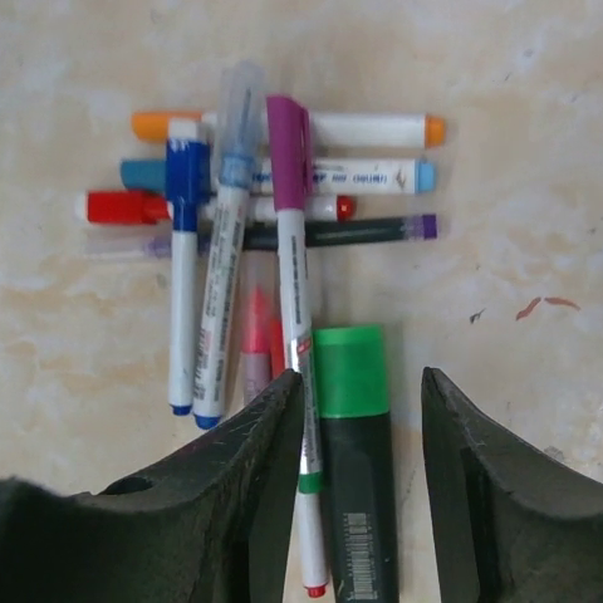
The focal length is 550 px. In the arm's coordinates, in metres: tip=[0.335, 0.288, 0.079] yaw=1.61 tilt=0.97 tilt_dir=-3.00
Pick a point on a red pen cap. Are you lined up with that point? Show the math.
Red pen cap: at (113, 206)
Where the gripper would land if lowered straight down: (385, 374)
Error right in the picture ≈ -0.107 m
Error up in the picture ≈ 0.064 m
Picture right, in the arm's axes = (cos(yaw), sin(yaw)) = (cos(1.61), sin(1.61)) = (-0.039, 0.999)
Picture up, in the arm's axes = (-sin(yaw), cos(yaw)) = (-0.999, -0.039)
Move = error right * picture right + error up * picture up = -0.107 * (-0.039, 0.999) + 0.064 * (-0.999, -0.039) = (-0.060, -0.109) m
Target = tip + move = (0.335, 0.288) + (-0.060, -0.109) = (0.275, 0.179) m
Length of the move = sqrt((-0.060)^2 + (-0.109)^2) = 0.124 m
Lined up (within 0.02 m)? 0.124 >= 0.02, so no
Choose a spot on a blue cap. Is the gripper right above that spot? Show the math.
Blue cap: at (423, 168)
Where the gripper would land if lowered straight down: (385, 374)
Error right in the picture ≈ 0.014 m
Error up in the picture ≈ 0.075 m
Picture right, in the arm's axes = (cos(yaw), sin(yaw)) = (cos(1.61), sin(1.61)) = (-0.039, 0.999)
Picture up, in the arm's axes = (-sin(yaw), cos(yaw)) = (-0.999, -0.039)
Move = error right * picture right + error up * picture up = 0.014 * (-0.039, 0.999) + 0.075 * (-0.999, -0.039) = (-0.075, 0.011) m
Target = tip + move = (0.335, 0.288) + (-0.075, 0.011) = (0.260, 0.299) m
Length of the move = sqrt((-0.075)^2 + 0.011^2) = 0.076 m
Lined up (within 0.02 m)? 0.076 >= 0.02, so no
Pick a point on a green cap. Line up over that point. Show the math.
Green cap: at (349, 351)
Where the gripper would land if lowered straight down: (385, 374)
Error right in the picture ≈ -0.013 m
Error up in the picture ≈ 0.009 m
Picture right, in the arm's axes = (cos(yaw), sin(yaw)) = (cos(1.61), sin(1.61)) = (-0.039, 0.999)
Picture up, in the arm's axes = (-sin(yaw), cos(yaw)) = (-0.999, -0.039)
Move = error right * picture right + error up * picture up = -0.013 * (-0.039, 0.999) + 0.009 * (-0.999, -0.039) = (-0.008, -0.013) m
Target = tip + move = (0.335, 0.288) + (-0.008, -0.013) = (0.327, 0.275) m
Length of the move = sqrt((-0.008)^2 + (-0.013)^2) = 0.015 m
Already lined up (within 0.02 m)? 0.015 < 0.02, so yes
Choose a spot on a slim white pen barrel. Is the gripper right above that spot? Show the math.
Slim white pen barrel: at (184, 239)
Where the gripper would land if lowered straight down: (385, 374)
Error right in the picture ≈ -0.074 m
Error up in the picture ≈ 0.049 m
Picture right, in the arm's axes = (cos(yaw), sin(yaw)) = (cos(1.61), sin(1.61)) = (-0.039, 0.999)
Picture up, in the arm's axes = (-sin(yaw), cos(yaw)) = (-0.999, -0.039)
Move = error right * picture right + error up * picture up = -0.074 * (-0.039, 0.999) + 0.049 * (-0.999, -0.039) = (-0.046, -0.076) m
Target = tip + move = (0.335, 0.288) + (-0.046, -0.076) = (0.289, 0.212) m
Length of the move = sqrt((-0.046)^2 + (-0.076)^2) = 0.089 m
Lined up (within 0.02 m)? 0.089 >= 0.02, so no
